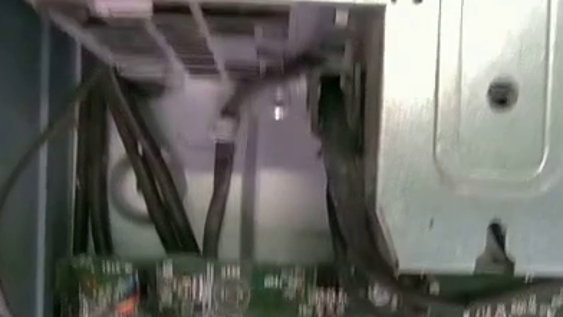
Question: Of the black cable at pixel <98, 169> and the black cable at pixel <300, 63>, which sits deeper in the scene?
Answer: The black cable at pixel <98, 169>

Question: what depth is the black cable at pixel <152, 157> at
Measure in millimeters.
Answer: 199 mm

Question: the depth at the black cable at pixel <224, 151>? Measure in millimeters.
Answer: 208 mm

